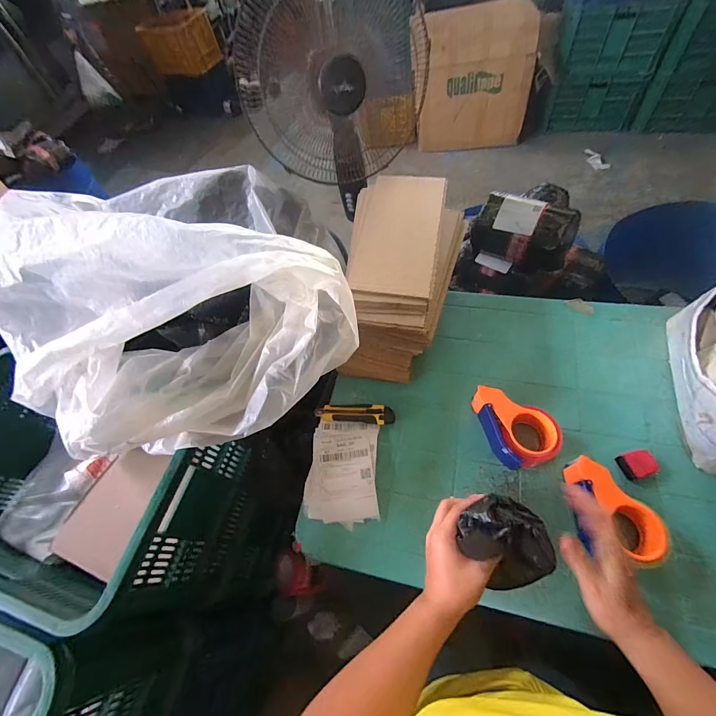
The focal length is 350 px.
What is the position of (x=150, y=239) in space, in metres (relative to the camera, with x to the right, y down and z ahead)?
(-0.278, -0.158, 0.466)

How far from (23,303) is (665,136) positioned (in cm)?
289.4

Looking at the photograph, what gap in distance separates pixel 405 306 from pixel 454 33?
2.073 metres

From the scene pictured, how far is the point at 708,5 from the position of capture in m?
1.611

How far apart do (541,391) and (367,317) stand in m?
0.392

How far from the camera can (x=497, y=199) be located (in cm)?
91.0

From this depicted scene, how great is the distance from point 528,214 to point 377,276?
19.96 inches

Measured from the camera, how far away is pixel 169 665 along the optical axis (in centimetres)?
61.2

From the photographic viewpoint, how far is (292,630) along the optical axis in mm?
1035

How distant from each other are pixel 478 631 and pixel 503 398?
0.857 metres

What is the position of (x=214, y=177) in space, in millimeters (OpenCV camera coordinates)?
(-295, -369, 710)

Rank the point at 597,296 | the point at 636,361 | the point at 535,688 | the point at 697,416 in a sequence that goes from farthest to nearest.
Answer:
the point at 597,296 > the point at 636,361 > the point at 697,416 > the point at 535,688

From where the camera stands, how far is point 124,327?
485mm

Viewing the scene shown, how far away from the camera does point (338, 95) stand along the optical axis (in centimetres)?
73.9

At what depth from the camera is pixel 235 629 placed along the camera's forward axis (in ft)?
2.636

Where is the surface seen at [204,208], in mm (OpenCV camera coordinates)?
(-312, -303, 703)

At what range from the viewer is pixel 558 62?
200.3cm

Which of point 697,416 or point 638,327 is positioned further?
point 638,327

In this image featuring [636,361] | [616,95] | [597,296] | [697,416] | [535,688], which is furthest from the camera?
[616,95]

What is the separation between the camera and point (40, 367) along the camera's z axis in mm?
515

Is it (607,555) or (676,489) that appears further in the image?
(676,489)

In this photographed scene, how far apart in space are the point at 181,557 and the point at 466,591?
46.7 cm

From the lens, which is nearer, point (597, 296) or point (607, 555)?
point (607, 555)
